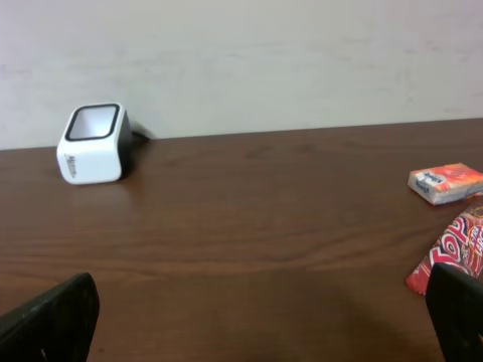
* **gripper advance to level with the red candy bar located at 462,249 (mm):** 181
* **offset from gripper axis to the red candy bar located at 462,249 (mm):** right by 196, then down by 117
